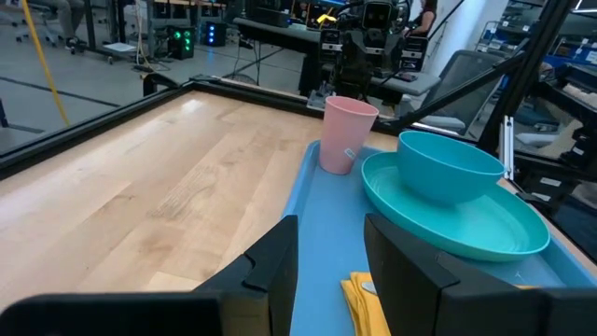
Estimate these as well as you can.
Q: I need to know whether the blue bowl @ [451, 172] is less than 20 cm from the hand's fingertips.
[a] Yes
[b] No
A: b
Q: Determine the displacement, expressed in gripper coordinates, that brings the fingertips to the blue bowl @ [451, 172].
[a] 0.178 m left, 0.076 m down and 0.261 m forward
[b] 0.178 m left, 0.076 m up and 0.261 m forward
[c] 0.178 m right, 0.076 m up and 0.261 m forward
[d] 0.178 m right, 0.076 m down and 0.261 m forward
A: d
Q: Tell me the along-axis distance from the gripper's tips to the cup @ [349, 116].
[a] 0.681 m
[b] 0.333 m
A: b
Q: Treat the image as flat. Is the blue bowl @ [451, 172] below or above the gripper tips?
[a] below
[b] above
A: b
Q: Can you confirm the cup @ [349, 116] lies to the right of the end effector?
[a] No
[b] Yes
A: b
